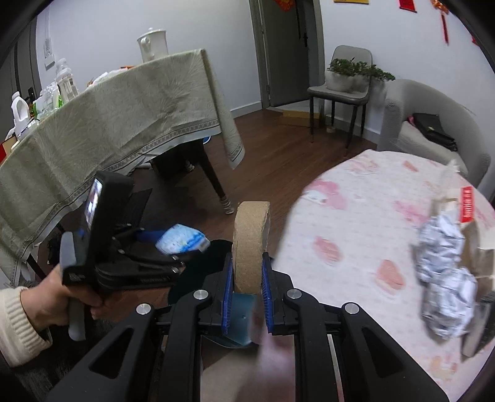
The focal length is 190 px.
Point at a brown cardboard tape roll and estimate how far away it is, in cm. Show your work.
Location: (251, 226)
Edge pixels: (232, 245), (266, 248)
Apparent size = √((266 - 232)² + (248 - 245)²) = 34 px
Actual size ≈ 2.0 cm
Depth = focal length · actual size / apparent size = 190 · 2.0 / 34 = 11.2 cm
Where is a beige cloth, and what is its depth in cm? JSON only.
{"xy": [167, 102], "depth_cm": 44.0}
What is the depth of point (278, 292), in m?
0.078
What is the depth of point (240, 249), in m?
0.109
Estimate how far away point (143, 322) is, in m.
0.053
